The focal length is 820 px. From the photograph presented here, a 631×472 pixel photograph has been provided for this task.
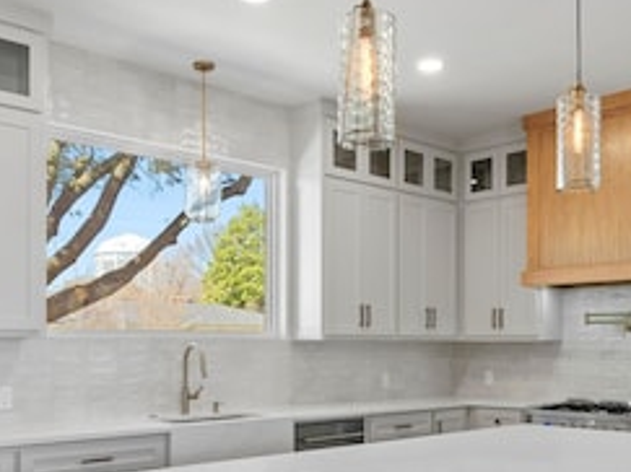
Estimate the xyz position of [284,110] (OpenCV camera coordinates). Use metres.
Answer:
(-0.20, -0.77, 5.37)

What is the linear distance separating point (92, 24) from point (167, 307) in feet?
5.06

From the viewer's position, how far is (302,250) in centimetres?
523

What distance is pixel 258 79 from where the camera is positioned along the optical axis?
16.0 feet

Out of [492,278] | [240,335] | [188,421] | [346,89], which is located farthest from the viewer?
[492,278]

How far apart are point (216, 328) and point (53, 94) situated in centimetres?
159

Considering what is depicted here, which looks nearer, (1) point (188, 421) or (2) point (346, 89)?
(2) point (346, 89)

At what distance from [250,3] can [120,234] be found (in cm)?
145

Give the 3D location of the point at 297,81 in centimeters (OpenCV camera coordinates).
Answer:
(-11, -87, 495)

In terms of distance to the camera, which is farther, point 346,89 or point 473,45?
point 473,45

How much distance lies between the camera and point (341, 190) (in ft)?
17.4

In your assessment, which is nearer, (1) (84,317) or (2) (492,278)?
(1) (84,317)

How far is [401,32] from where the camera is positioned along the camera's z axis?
14.0ft

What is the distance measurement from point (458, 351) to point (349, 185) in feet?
6.20

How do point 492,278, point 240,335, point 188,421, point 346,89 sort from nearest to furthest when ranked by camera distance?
1. point 346,89
2. point 188,421
3. point 240,335
4. point 492,278

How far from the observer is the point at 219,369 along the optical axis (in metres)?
4.82

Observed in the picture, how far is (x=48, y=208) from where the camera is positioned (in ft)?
13.7

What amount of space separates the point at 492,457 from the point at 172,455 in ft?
5.88

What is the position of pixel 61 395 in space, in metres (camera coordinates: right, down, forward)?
(-1.31, 0.83, 4.12)

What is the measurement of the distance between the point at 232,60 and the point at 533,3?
161 cm

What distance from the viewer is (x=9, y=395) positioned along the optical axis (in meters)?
3.91

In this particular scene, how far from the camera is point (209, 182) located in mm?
4470

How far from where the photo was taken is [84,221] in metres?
4.43
